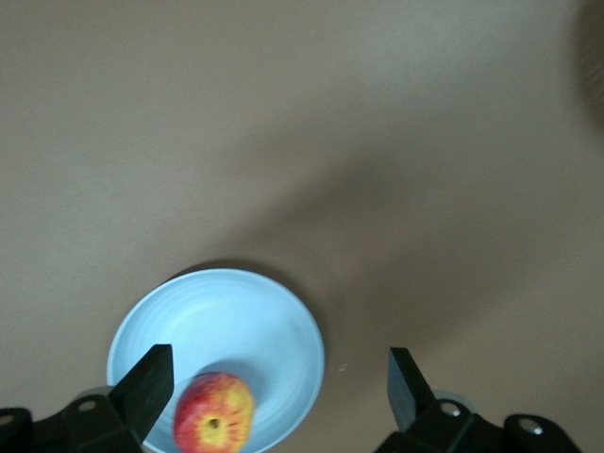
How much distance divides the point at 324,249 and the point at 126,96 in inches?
9.04

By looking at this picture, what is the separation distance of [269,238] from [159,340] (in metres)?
0.14

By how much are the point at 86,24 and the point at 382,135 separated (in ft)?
0.92

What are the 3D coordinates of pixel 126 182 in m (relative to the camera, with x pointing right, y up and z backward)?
(-0.162, 0.044, -0.330)

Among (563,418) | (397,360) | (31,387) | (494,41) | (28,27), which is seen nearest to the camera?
(397,360)

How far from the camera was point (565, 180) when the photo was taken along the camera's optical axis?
41.0cm

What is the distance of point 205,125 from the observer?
1.098ft

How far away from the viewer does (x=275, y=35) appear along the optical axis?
0.33 meters

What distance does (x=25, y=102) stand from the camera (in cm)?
30.7

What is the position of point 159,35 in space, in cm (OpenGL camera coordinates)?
(-12.7, 17.1, -31.7)

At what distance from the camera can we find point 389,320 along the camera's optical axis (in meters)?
0.40

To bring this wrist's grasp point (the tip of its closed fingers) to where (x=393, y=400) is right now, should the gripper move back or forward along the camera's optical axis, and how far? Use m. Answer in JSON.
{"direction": "back", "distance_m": 0.022}

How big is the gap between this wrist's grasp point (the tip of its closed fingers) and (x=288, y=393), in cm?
24.0

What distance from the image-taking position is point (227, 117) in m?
0.34

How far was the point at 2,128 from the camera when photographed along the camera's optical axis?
30.7 cm

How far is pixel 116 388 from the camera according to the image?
0.12m

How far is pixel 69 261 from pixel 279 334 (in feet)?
0.68

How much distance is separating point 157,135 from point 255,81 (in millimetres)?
102

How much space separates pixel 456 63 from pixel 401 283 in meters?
0.23

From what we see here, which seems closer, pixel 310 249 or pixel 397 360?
pixel 397 360

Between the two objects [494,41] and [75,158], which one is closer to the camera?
[75,158]

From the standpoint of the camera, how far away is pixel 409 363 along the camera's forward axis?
0.13 metres

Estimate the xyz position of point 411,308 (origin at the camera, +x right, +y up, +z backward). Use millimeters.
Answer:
(116, -85, -399)

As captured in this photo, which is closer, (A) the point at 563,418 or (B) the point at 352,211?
(B) the point at 352,211

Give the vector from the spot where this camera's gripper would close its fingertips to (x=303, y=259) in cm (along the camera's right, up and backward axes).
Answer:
(0.9, 3.3, -20.6)

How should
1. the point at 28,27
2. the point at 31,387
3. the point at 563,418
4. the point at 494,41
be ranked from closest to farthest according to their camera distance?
the point at 28,27 → the point at 31,387 → the point at 494,41 → the point at 563,418

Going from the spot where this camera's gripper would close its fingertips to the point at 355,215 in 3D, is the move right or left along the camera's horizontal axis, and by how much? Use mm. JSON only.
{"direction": "right", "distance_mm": 61}
